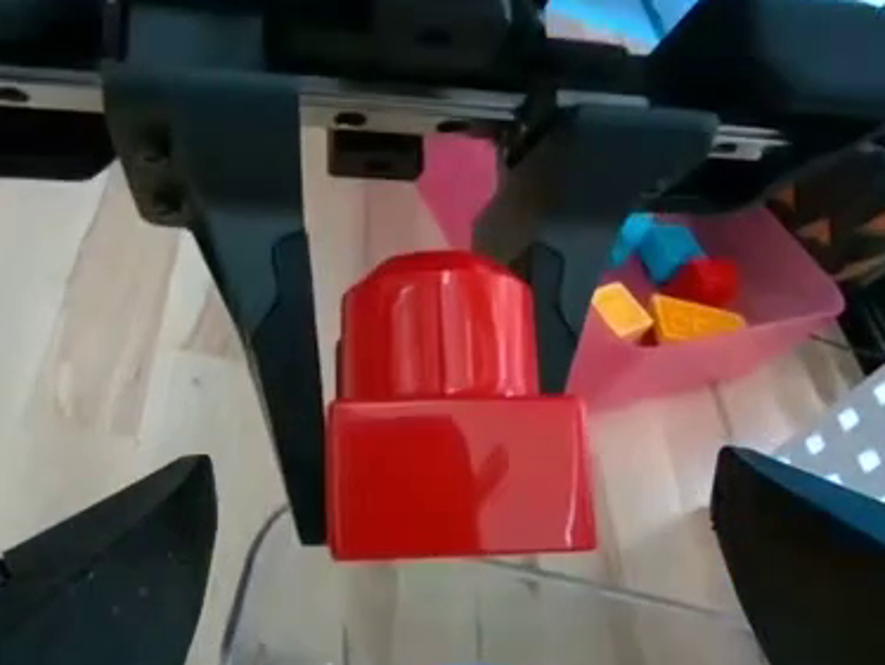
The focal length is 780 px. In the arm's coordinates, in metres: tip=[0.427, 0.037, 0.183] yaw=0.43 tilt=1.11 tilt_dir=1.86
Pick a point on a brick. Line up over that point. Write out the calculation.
Brick: at (453, 417)
Spot straight below the gripper: (486, 497)
Error right in the picture ~ -0.012 m
Error up in the picture ~ -0.002 m
Picture right, in the arm's axes = (cos(yaw), sin(yaw)) = (cos(0.43), sin(0.43)) = (0.909, 0.417)
Picture up, in the arm's axes = (-sin(yaw), cos(yaw)) = (-0.417, 0.909)
Move = error right * picture right + error up * picture up = -0.012 * (0.909, 0.417) + (-0.002) * (-0.417, 0.909) = (-0.010, -0.007) m
New position = tip + move = (0.427, 0.037) + (-0.010, -0.007) = (0.417, 0.030) m
Length of the move = sqrt((-0.010)**2 + (-0.007)**2) = 0.012 m
Lined up already (within 0.02 m)? 0.012 < 0.02, so yes
